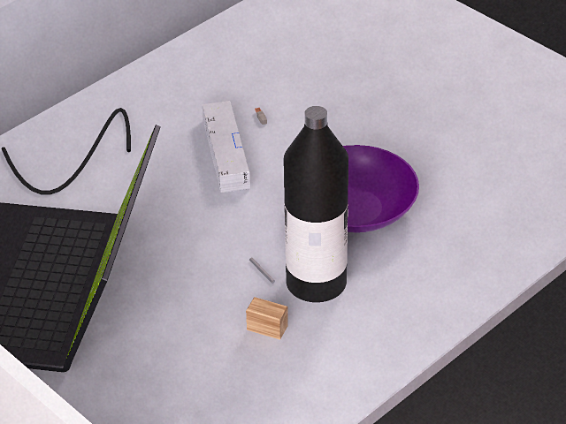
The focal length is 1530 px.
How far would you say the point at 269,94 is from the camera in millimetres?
2555

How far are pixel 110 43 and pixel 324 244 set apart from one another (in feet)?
2.676

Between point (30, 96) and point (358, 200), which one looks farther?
point (30, 96)

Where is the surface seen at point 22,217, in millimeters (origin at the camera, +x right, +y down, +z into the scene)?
(-394, 9, 2320)

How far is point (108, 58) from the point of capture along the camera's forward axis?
9.098 ft

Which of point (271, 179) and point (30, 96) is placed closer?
point (271, 179)

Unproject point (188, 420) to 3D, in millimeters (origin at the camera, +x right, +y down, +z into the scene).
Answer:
(-125, 277, 2034)

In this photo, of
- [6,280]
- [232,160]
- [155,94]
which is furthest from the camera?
[155,94]

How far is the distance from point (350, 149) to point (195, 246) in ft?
0.961

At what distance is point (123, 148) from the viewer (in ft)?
8.060

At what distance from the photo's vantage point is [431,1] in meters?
2.751

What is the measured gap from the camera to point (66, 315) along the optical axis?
216.4cm

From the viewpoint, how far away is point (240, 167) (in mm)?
2364

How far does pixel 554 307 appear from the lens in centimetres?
333.3

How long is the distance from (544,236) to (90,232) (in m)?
0.677

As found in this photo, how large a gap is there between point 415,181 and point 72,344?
23.09 inches

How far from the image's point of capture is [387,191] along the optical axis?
2356 millimetres
